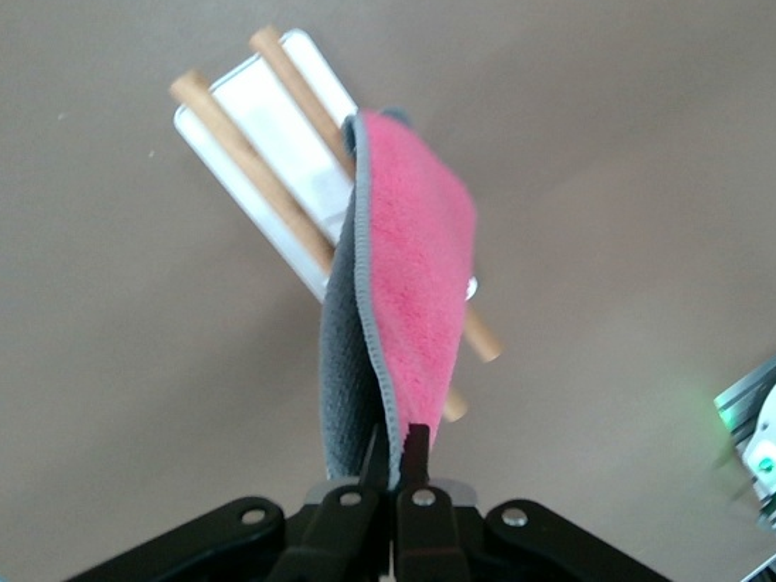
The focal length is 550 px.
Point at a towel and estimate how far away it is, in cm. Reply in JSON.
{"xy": [394, 305], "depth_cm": 16.1}
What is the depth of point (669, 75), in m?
0.456
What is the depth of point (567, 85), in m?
0.434
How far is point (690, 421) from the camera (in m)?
0.564
